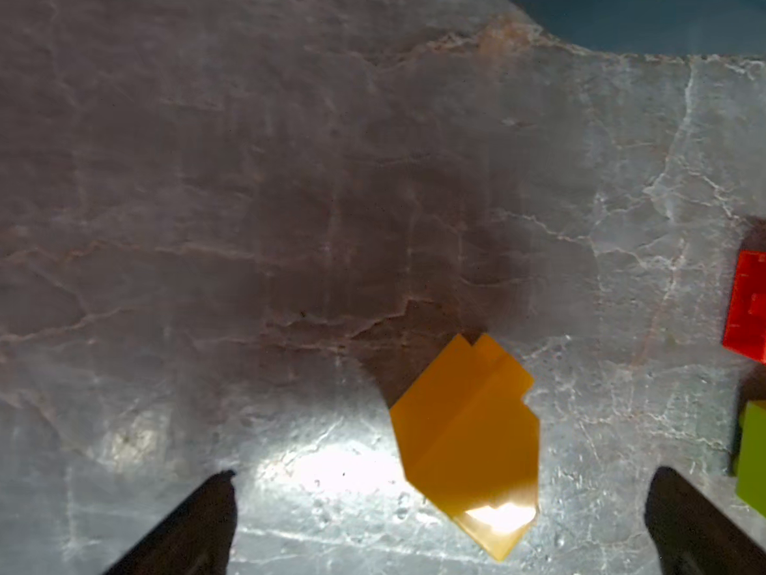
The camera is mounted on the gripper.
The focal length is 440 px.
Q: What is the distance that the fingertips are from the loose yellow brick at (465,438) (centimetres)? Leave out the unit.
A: 1.3
